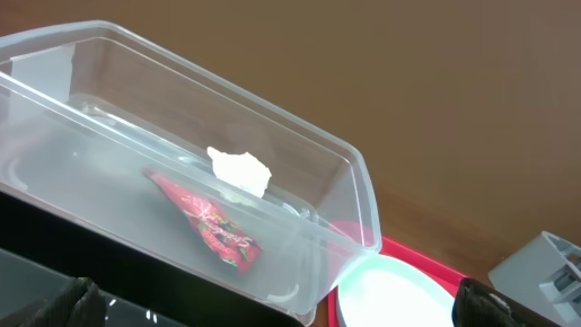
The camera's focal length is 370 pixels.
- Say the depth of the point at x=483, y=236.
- 68.8 centimetres, roughly.
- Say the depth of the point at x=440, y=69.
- 57.2 centimetres, roughly.
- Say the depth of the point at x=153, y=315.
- 25.3 centimetres, roughly.
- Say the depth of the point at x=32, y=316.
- 6.9 centimetres, roughly.
